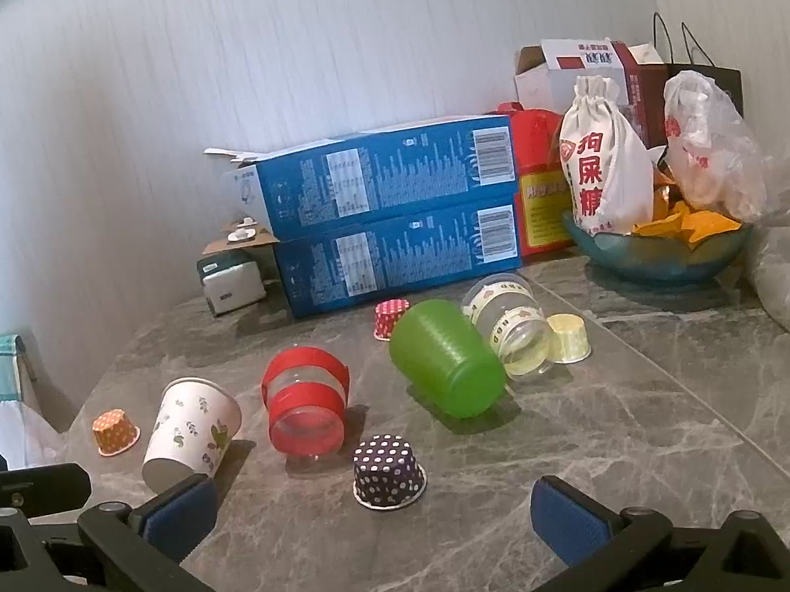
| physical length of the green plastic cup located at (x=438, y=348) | 10.0 cm |
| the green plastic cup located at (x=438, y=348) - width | 6.5 cm |
